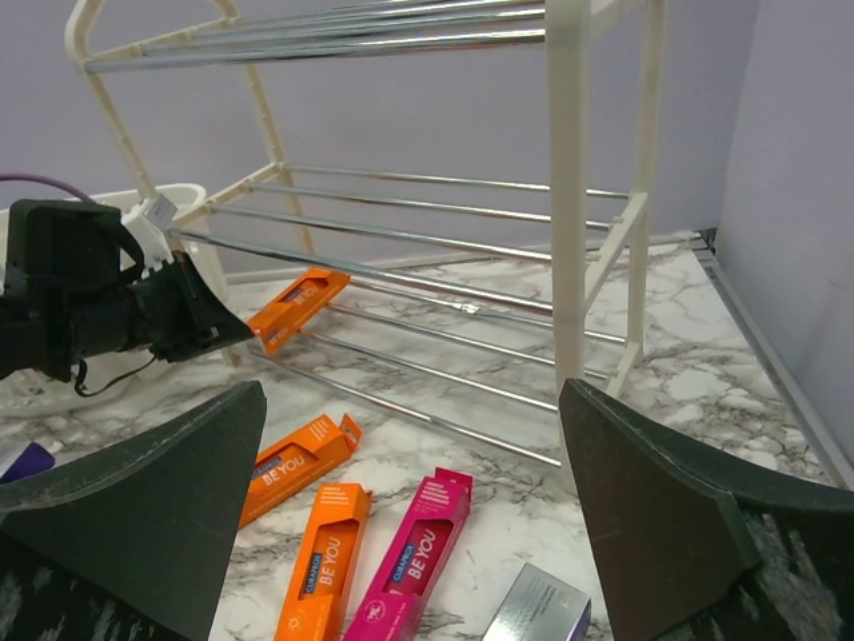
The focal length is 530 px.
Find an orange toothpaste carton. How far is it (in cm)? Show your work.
Pixel: (318, 286)
Edge pixels: (284, 290), (310, 317)
Size in the image = sqrt((310 - 284)**2 + (317 - 290)**2) = 37 px
Physical size ~ 4.7 cm
Distance = focal length * physical size / size in the image = 530 * 4.7 / 37 = 67.3 cm
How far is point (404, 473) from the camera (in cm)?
49.2
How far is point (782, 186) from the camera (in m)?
0.574
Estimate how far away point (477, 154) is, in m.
0.712
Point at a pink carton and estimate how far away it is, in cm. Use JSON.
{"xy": [390, 610], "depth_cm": 35.9}
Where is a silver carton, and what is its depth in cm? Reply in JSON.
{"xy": [541, 608], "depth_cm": 33.7}
